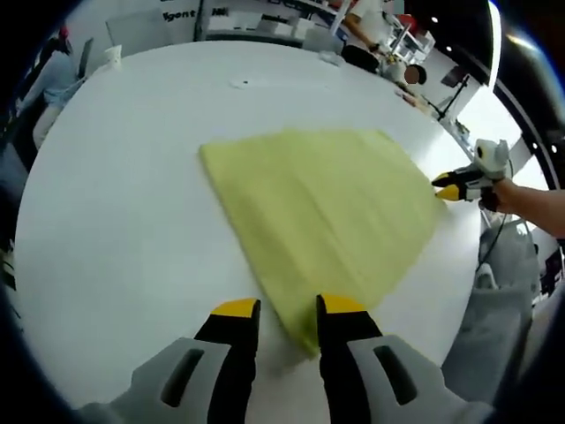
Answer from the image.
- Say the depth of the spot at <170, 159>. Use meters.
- I'd say 0.164 m.
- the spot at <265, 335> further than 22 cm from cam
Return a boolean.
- false
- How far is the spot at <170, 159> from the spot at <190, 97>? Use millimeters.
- Approximately 147 mm.
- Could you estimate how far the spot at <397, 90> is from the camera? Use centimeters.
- The camera is 103.5 cm from the spot at <397, 90>.
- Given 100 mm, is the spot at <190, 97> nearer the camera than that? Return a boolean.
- false
